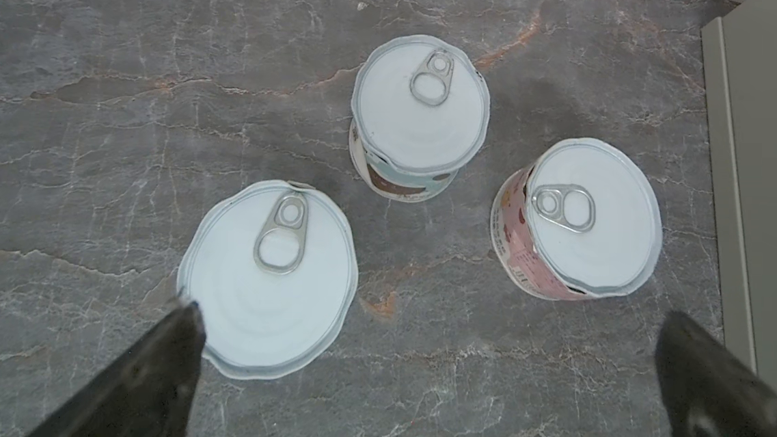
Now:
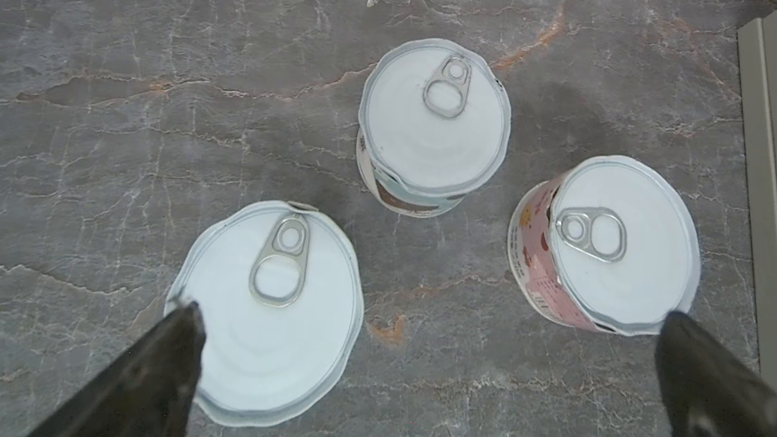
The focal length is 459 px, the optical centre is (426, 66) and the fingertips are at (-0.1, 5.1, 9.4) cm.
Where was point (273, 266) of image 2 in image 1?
[275, 238]
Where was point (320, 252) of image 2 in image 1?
[318, 226]
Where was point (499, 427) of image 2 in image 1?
[484, 392]
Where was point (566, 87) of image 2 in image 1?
[544, 82]
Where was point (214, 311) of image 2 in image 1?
[221, 281]
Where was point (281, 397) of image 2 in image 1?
[284, 354]
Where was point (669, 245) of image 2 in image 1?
[634, 216]
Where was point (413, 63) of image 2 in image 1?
[400, 58]
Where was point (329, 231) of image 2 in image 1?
[325, 207]
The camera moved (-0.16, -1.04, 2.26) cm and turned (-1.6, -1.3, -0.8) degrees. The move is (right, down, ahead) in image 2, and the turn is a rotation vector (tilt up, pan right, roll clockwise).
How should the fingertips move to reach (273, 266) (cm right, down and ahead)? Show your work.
Same point in image 1: (275, 238)
Lens distortion: small
Without the rotation = (275, 238) rotated by (1.6, 1.3, 0.8) degrees = (286, 220)
Parallax in y = 220 - 266 = -46 px
Pixels from centre = 220 - 66 = 154 px
Depth = (focal length * move down - pixels from centre * move ahead) / parallax = (459 * (-1.04) - 154 * 2.26) / (-46) = (-477.36 - 348.04) / (-46) = -825.4 / (-46) = 17.9 cm
Right of the camera: about -6.0 cm
Down from the camera: about 7.3 cm
From the fingertips = (right, down, depth) - fingertips = (-6.0, 7.3, 17.9) - (-0.1, 5.1, 9.4) = (-5.9, 2.2, 8.5) cm
Would the fingertips close on that exact spot? no
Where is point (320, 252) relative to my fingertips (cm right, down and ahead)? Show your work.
Same point in image 1: (318, 226)
Lens distortion: small
Without the rotation = (318, 226) rotated by (1.6, 1.3, 0.8) degrees = (328, 210)
Parallax in y = 210 - 252 = -42 px
Pixels from centre = 210 - 66 = 144 px
Depth = (focal length * move down - pixels from centre * move ahead) / parallax = (459 * (-1.04) - 144 * 2.26) / (-42) = (-477.36 - 325.44) / (-42) = -802.8 / (-42) = 19.1 cm
Right of the camera: about -4.4 cm
Down from the camera: about 7.2 cm
From the fingertips = (right, down, depth) - fingertips = (-4.4, 7.2, 19.1) - (-0.1, 5.1, 9.4) = (-4.3, 2.1, 9.7) cm
Would the fingertips close on that exact spot? no
